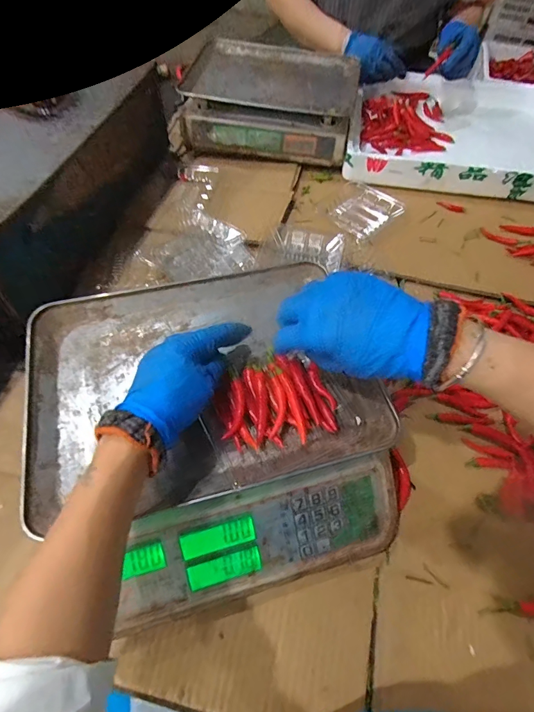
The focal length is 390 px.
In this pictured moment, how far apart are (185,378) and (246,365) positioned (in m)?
0.10

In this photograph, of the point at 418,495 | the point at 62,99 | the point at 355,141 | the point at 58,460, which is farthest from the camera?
the point at 355,141

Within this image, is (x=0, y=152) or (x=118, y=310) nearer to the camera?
(x=118, y=310)

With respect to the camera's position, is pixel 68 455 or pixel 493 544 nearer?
pixel 68 455

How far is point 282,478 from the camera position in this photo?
1.111 ft

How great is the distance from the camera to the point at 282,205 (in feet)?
2.30

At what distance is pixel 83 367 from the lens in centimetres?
39.1

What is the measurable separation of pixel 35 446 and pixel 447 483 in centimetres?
43.9

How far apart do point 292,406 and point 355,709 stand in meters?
0.28

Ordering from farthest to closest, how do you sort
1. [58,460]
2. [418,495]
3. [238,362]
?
[418,495] → [238,362] → [58,460]

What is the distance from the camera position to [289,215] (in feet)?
2.27

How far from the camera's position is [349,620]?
0.39 meters

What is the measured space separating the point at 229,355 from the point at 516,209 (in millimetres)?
639

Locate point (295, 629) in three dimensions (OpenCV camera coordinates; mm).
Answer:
(28, 268, 380)

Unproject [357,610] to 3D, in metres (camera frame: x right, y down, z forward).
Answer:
(0.092, 0.257, 0.392)

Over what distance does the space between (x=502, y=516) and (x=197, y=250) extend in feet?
1.78

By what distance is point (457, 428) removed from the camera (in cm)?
48.9

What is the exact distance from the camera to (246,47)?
801 mm

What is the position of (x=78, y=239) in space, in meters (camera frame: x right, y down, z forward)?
(-0.274, -0.170, 0.565)

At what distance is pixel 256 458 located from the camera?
1.150ft

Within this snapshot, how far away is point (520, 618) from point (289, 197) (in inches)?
26.32

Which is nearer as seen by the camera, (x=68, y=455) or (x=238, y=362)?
(x=68, y=455)

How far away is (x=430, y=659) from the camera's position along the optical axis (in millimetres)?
368
